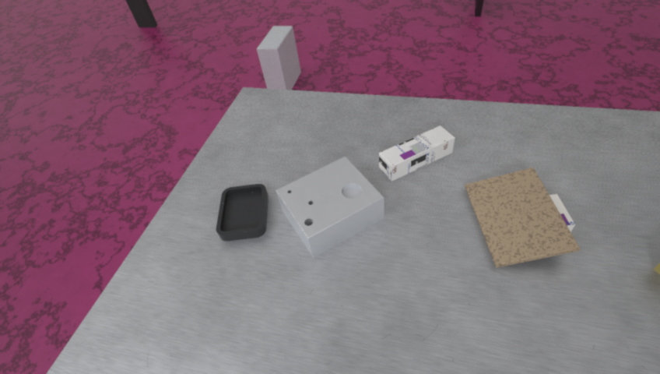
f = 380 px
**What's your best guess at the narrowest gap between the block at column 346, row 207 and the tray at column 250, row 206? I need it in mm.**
19

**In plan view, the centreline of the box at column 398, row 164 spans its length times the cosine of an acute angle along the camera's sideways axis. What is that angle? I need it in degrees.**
27

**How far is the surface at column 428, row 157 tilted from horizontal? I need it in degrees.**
90

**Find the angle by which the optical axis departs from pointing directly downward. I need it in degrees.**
42

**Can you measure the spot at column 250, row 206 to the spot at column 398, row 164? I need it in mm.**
192

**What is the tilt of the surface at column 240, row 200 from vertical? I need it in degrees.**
90

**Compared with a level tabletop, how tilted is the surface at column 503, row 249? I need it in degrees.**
13

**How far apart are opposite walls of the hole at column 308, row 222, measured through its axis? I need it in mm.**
10

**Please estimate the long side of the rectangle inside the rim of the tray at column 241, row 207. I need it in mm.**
65

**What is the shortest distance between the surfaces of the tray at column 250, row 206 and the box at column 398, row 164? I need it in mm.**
150

